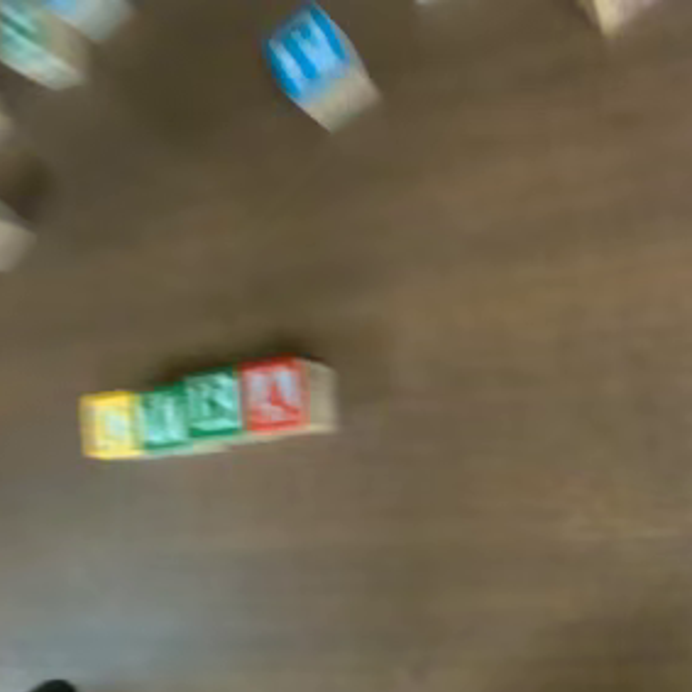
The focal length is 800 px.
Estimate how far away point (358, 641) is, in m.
0.364
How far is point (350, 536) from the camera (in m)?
0.365
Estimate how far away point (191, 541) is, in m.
0.400
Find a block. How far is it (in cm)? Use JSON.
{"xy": [321, 74], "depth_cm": 34.3}
